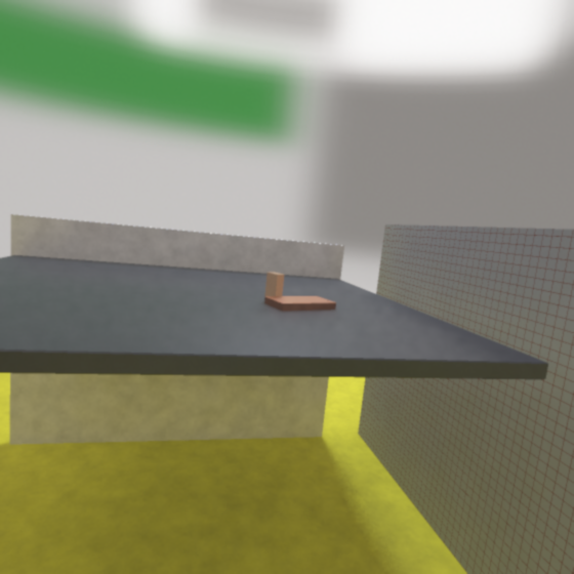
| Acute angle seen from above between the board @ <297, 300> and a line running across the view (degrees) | 32 |
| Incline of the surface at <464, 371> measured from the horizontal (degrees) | 90 |
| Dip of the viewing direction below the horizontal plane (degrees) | 8 |
